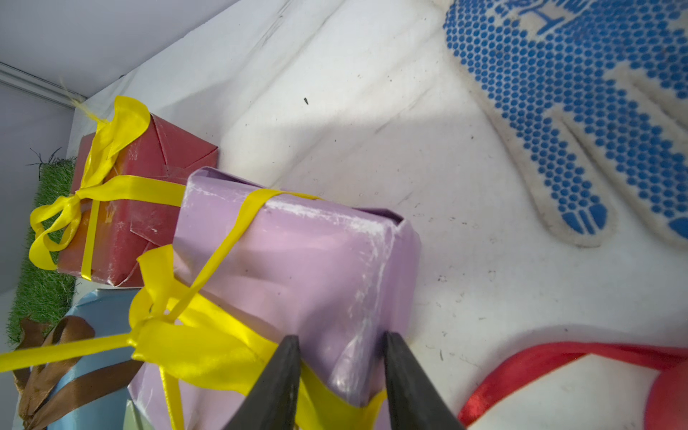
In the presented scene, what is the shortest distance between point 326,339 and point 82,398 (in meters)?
0.221

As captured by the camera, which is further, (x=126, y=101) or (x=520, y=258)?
(x=126, y=101)

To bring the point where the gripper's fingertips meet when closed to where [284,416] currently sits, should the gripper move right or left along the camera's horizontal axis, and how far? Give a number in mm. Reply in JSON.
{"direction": "left", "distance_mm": 18}

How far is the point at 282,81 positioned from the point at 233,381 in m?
0.226

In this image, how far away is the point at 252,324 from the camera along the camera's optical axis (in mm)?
108

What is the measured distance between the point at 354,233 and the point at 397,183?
0.286 feet

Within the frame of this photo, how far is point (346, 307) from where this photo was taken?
87 mm

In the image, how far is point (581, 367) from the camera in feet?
0.366

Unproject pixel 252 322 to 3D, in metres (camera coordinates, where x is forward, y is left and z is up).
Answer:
(0.108, 0.039, -0.047)

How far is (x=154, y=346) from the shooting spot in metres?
0.093

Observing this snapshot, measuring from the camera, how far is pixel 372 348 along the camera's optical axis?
0.084 meters

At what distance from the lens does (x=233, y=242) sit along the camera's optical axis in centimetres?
11.2

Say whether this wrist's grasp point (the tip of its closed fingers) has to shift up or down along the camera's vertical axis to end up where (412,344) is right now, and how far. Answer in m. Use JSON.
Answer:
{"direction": "down", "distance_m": 0.025}

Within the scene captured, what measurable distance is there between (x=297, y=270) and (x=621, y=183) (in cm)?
15.1

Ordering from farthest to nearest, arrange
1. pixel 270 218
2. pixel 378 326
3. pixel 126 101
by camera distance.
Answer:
pixel 126 101
pixel 270 218
pixel 378 326

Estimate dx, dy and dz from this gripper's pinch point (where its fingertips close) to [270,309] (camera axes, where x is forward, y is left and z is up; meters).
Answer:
(0.009, 0.031, 0.011)

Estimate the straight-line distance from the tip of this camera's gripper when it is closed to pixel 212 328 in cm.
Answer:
6.0

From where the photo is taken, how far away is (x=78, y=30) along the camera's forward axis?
0.393m

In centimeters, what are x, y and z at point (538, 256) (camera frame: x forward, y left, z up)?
(12.4, -10.3, -2.2)

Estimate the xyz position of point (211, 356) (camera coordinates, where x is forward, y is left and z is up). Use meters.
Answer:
(0.097, 0.052, -0.055)

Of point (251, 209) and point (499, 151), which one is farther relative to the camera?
point (499, 151)

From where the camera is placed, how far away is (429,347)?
0.142m

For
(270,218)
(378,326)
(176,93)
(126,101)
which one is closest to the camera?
(378,326)

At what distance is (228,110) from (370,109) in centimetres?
17.2

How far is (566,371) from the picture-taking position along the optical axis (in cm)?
11.4

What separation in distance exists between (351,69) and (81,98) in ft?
2.435

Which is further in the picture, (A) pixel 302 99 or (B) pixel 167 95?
(B) pixel 167 95
